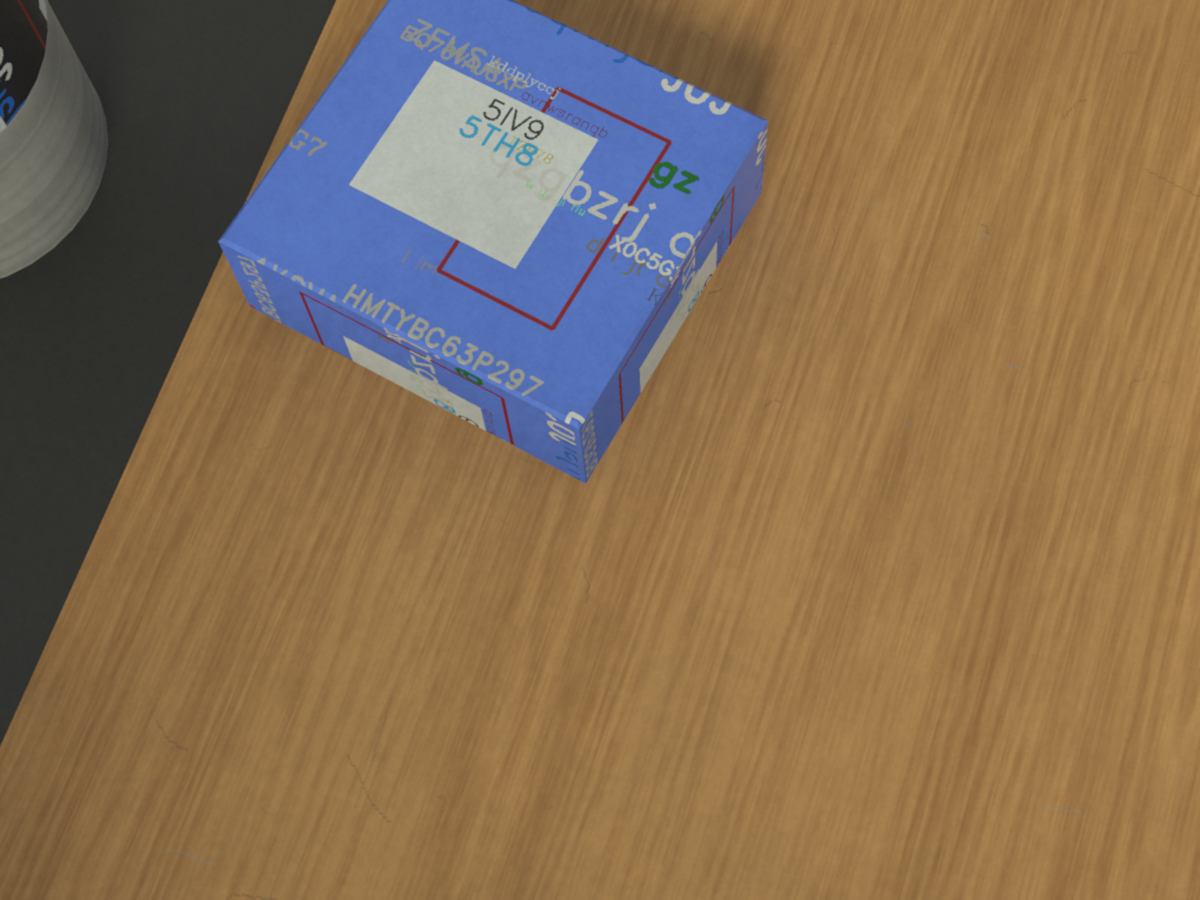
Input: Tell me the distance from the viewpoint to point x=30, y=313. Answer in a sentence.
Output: Looking through the camera, point x=30, y=313 is about 370 mm away.
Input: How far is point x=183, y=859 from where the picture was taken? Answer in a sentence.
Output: Looking through the camera, point x=183, y=859 is about 330 mm away.
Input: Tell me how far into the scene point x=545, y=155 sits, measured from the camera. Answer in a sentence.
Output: Relative to the camera, point x=545, y=155 sits at a depth of 343 mm.
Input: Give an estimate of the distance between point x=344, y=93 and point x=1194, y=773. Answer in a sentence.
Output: Going straight from point x=344, y=93 to point x=1194, y=773 covers 194 mm.
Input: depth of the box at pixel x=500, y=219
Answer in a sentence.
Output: Seen from the camera, the box at pixel x=500, y=219 lies at a depth of 339 mm.
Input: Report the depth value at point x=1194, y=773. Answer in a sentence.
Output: The camera is separated from point x=1194, y=773 by 329 mm.
